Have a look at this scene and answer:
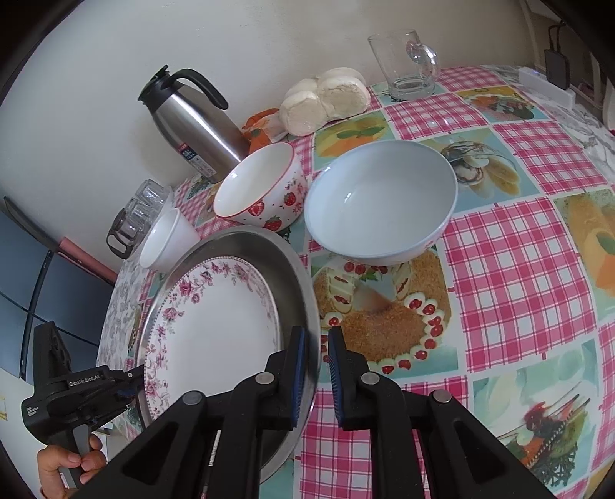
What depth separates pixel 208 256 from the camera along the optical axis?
218 millimetres

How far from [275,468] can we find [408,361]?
0.109 meters

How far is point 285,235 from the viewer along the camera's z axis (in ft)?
0.856

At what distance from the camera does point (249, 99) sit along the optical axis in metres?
0.428

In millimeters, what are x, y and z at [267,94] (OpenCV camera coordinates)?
(-100, -400, 420)

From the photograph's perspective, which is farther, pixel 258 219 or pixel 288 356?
pixel 258 219

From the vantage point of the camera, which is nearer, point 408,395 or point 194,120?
point 408,395

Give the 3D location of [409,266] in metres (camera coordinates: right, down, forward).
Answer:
(0.077, -0.003, 0.176)

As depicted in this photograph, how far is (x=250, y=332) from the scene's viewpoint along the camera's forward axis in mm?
178

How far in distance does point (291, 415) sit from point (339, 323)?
12.1 centimetres

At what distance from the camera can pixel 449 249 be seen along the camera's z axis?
0.536 feet

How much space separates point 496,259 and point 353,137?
0.795ft

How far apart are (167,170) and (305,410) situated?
771 mm

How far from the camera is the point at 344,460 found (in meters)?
0.128

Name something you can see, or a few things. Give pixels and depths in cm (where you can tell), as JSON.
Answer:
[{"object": "round steel tray", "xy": [284, 260], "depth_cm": 15.8}, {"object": "strawberry bowl", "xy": [256, 189], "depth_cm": 29.5}, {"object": "glass mug", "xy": [407, 65]}, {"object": "bag", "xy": [323, 99], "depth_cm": 29.2}, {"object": "steel thermos jug", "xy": [192, 123], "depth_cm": 33.4}, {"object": "white MAX bowl", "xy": [165, 242]}]

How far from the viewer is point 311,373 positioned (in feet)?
0.366

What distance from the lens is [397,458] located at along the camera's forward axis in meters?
0.043

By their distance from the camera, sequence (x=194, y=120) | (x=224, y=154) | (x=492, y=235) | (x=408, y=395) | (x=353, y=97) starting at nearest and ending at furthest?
(x=408, y=395) < (x=492, y=235) < (x=353, y=97) < (x=194, y=120) < (x=224, y=154)
